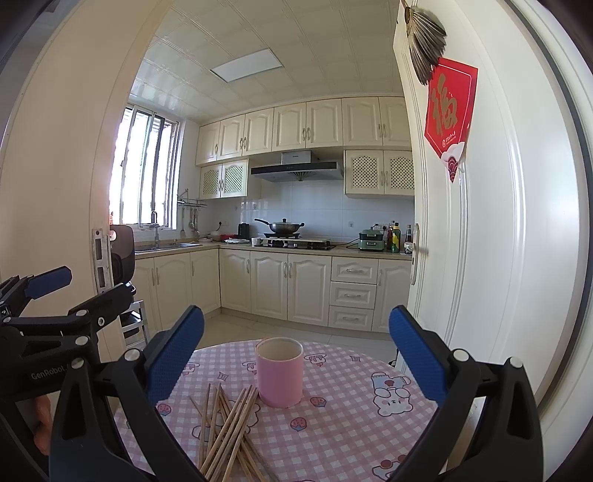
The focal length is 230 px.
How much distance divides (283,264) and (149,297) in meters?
1.210

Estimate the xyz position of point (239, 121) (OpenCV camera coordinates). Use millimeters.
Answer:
(-647, -1381, 2327)

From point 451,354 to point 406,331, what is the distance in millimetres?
26

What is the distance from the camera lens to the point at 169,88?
1.597 meters

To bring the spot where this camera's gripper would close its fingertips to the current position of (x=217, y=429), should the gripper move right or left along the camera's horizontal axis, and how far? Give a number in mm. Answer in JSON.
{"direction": "left", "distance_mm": 122}

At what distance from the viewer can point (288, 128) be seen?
2134 millimetres

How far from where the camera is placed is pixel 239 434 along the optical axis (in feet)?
0.766

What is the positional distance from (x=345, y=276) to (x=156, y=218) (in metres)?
1.952

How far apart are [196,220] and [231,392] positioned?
264.7 centimetres

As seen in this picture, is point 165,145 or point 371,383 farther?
point 165,145

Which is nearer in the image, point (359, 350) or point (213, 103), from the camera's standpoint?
point (359, 350)

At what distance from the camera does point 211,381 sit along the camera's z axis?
369mm

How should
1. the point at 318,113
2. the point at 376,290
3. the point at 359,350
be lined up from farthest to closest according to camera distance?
the point at 318,113
the point at 376,290
the point at 359,350

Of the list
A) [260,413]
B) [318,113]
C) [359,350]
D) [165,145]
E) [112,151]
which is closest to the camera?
[260,413]

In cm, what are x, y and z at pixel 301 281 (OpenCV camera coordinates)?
(5.1, 36.4, 203.9)

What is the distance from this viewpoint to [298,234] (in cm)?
251.0

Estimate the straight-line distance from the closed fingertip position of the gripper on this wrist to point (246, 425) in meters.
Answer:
0.295

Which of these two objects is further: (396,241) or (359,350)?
(396,241)

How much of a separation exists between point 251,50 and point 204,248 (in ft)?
5.986

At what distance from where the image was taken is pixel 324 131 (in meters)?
2.010

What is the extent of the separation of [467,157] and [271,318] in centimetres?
212.0

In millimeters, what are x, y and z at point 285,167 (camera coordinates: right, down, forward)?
(-102, -714, 2123)

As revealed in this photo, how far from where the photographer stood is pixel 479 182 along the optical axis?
371mm

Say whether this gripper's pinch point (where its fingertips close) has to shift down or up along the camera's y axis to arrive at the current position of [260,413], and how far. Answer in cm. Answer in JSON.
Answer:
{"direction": "down", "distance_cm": 24.9}

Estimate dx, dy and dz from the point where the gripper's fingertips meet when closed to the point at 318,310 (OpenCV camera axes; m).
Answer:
(0.204, 0.584, 1.871)

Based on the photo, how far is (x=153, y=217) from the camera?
202.9 centimetres

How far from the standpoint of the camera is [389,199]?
2188 mm
